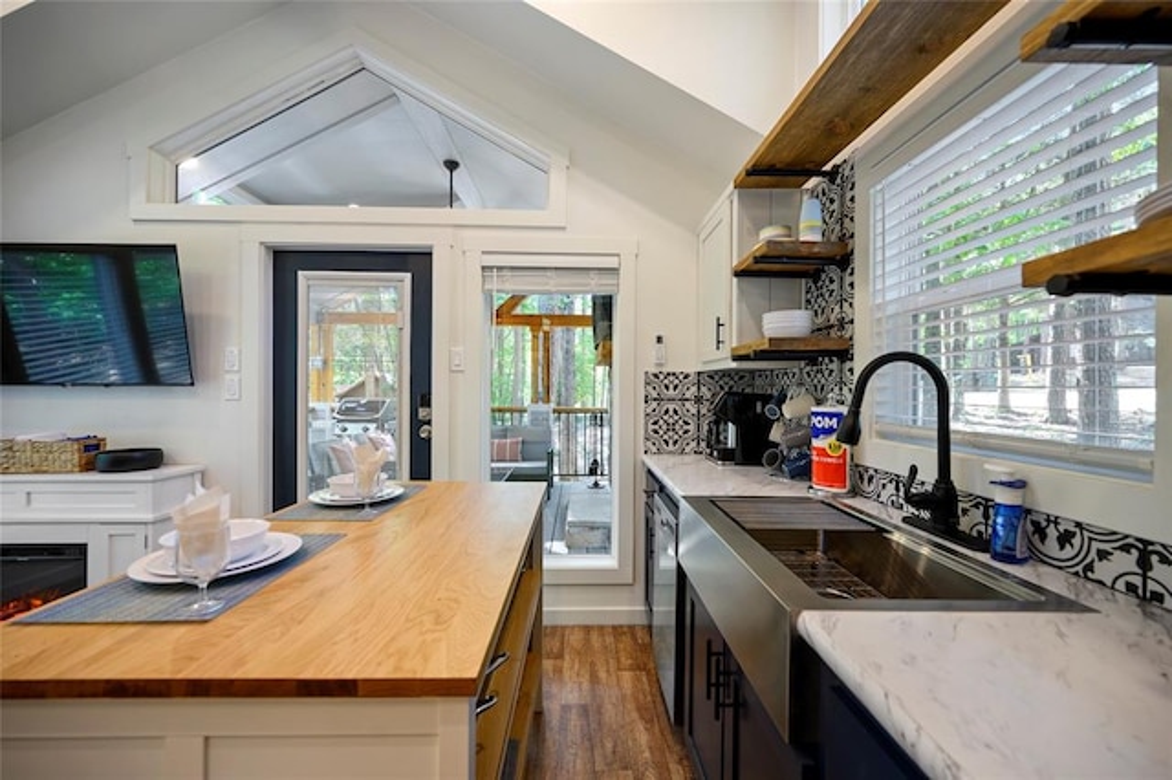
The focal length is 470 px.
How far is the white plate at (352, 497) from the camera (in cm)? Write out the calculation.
Edges: (308, 500), (405, 491)
Physical size ≈ 30.8 cm
Size in pixels = sqrt((405 - 308)^2 + (500 - 491)^2) = 97 px
Distance from the camera = focal length * physical size / size in pixels = 470 * 30.8 / 97 = 149.2 cm
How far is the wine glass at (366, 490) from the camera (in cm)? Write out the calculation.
Edges: (366, 463), (366, 511)
Physical size ≈ 15.0 cm
Size in pixels = 511 - 463 = 48 px
Distance from the camera = focal length * physical size / size in pixels = 470 * 15.0 / 48 = 146.9 cm
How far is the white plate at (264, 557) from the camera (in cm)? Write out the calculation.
Edges: (126, 573), (302, 546)
Physical size ≈ 34.7 cm
Size in pixels = sqrt((302 - 126)^2 + (573 - 546)^2) = 178 px
Distance from the camera = focal length * physical size / size in pixels = 470 * 34.7 / 178 = 91.6 cm
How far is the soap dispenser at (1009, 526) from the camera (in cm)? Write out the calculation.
Edges: (1009, 478), (1009, 563)
Physical size ≈ 18.1 cm
Size in pixels = 563 - 478 = 85 px
Distance from the camera = focal length * physical size / size in pixels = 470 * 18.1 / 85 = 100.1 cm
